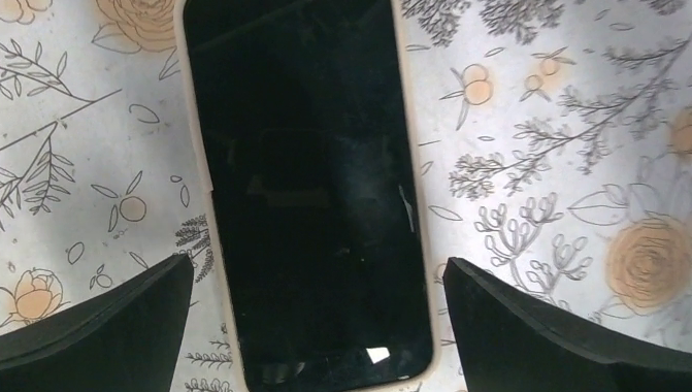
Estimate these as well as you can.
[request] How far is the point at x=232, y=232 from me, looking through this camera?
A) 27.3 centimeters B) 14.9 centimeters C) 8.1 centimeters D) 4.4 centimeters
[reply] B)
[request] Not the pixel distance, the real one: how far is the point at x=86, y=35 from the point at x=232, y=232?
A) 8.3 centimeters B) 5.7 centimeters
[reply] A)
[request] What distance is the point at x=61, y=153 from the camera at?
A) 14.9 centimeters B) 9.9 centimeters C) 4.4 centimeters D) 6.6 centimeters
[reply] A)
